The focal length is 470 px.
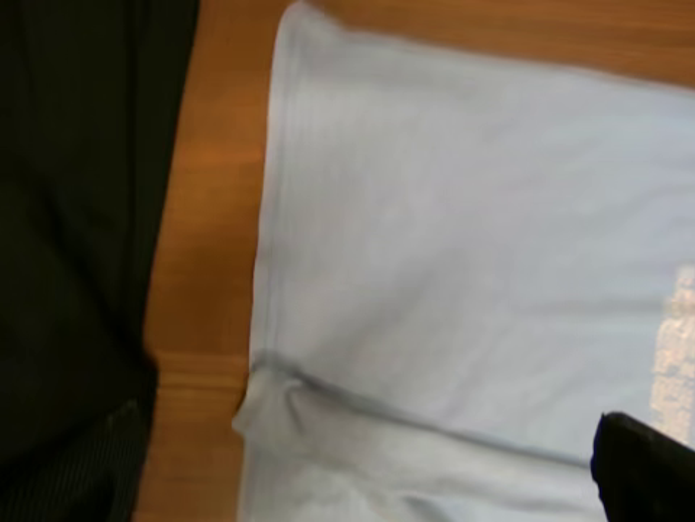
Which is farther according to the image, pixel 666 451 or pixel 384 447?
pixel 384 447

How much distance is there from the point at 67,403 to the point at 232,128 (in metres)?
0.18

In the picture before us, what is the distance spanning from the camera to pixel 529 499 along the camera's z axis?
0.917ft

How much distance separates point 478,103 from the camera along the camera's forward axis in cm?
27.9

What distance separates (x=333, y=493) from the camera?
27.9 centimetres

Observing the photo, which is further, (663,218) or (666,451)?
(663,218)

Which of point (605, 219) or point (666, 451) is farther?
point (605, 219)

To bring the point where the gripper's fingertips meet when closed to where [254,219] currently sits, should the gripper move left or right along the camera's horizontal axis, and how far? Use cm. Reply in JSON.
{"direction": "left", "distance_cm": 5.8}

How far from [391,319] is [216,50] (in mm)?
188

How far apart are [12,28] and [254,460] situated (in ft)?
0.91

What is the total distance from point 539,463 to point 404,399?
92 mm

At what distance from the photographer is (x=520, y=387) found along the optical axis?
27.9cm

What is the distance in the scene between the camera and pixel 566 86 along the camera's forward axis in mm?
279

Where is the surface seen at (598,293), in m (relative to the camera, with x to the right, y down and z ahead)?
(0.154, 0.020, 0.279)

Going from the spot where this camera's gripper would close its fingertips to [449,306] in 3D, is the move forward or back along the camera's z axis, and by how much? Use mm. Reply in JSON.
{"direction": "forward", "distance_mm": 184}

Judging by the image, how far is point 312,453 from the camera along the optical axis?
27.9 cm

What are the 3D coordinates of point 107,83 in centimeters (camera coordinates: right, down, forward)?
(-13.3, -9.9, 26.7)

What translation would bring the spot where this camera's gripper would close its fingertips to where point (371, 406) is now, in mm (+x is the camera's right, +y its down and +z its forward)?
(10, 52, 184)

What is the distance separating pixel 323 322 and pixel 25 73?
0.703ft

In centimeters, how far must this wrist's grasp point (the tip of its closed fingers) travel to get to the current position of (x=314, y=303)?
18.5

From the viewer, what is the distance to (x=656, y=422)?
27.9cm

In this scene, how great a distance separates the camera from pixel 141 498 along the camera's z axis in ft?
0.91

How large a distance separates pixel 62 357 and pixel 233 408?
0.10m

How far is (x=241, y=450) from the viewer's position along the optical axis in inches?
10.97

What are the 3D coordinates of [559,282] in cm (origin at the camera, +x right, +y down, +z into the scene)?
(12.9, 1.3, 27.9)
